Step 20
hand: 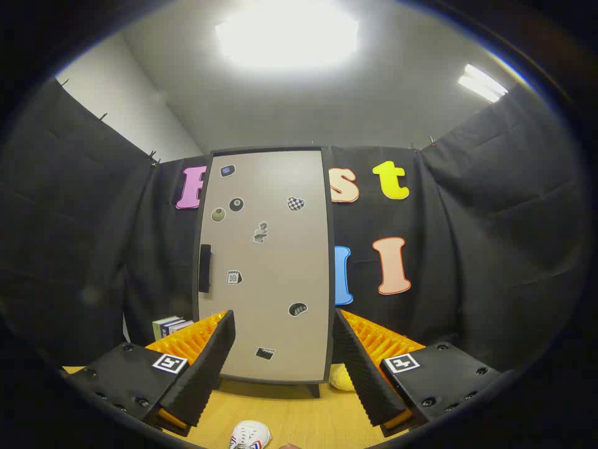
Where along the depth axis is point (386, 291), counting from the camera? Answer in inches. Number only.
34.0
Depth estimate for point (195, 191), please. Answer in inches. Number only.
44.2
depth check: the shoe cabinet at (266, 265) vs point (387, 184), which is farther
point (387, 184)
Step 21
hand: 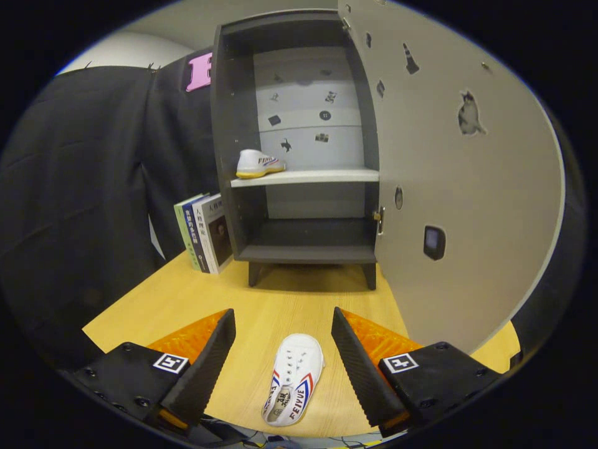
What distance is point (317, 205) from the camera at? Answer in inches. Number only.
27.3
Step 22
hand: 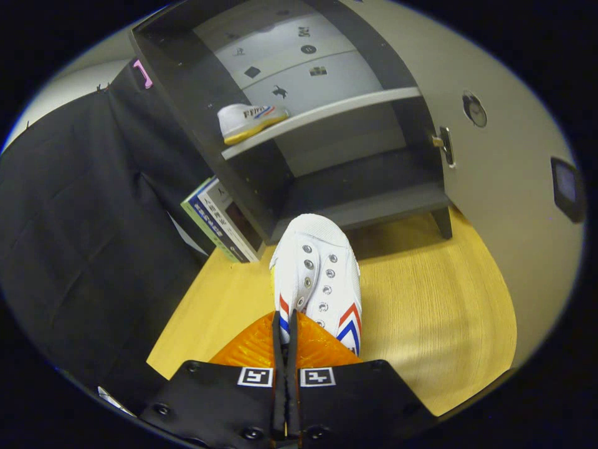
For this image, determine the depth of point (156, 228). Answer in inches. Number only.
29.1
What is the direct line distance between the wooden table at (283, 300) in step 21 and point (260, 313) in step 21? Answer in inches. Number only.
2.7
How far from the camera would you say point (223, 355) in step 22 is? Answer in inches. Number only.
3.0
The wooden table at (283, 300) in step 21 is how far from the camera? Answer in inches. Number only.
17.9
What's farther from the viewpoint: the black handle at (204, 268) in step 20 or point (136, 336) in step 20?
point (136, 336) in step 20
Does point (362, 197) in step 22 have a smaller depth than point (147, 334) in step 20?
yes
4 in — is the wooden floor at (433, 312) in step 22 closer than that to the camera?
no
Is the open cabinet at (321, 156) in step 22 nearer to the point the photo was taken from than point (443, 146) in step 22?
no
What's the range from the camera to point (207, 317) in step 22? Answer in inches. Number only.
16.5
